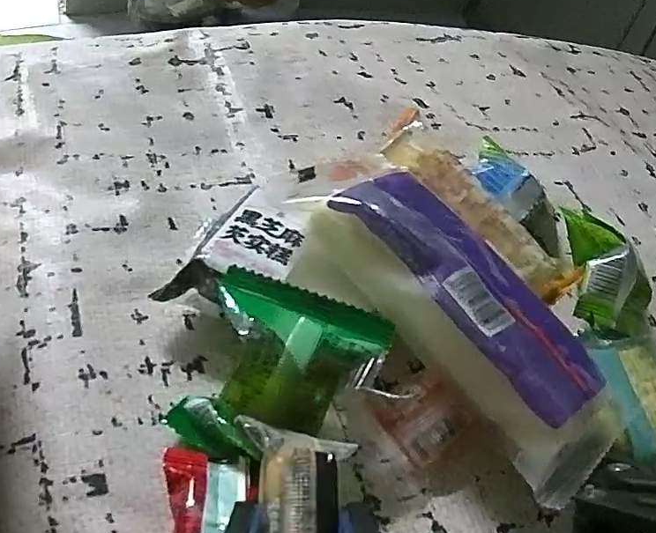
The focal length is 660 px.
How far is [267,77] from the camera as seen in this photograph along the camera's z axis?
0.329 meters

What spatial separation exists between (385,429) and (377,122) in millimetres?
171

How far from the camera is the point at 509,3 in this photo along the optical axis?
4.561 ft

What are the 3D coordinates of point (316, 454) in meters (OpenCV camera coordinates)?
(-0.002, 0.043, 0.146)

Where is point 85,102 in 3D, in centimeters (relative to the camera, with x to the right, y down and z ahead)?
(-11.5, -8.2, 29.5)

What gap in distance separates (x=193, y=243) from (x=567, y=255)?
167 mm

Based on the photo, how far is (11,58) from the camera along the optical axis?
0.303m

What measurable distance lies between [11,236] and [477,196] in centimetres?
18.5

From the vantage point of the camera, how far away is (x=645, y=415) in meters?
0.221

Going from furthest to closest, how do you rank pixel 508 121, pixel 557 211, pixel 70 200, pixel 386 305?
pixel 508 121 → pixel 557 211 → pixel 70 200 → pixel 386 305

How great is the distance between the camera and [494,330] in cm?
19.4

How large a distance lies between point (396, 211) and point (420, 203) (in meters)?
0.014

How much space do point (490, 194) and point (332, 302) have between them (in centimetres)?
9.4

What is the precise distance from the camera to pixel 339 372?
0.197m

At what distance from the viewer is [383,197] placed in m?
0.223

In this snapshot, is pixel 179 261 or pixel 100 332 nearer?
pixel 100 332

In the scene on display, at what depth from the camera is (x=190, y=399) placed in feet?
0.666

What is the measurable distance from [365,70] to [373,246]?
0.174m

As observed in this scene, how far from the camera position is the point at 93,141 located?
0.916 feet

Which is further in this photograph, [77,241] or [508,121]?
[508,121]

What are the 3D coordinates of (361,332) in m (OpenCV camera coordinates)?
(0.010, 0.020, 0.202)

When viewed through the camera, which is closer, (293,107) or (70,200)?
(70,200)

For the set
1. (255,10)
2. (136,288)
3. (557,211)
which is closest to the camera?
(136,288)
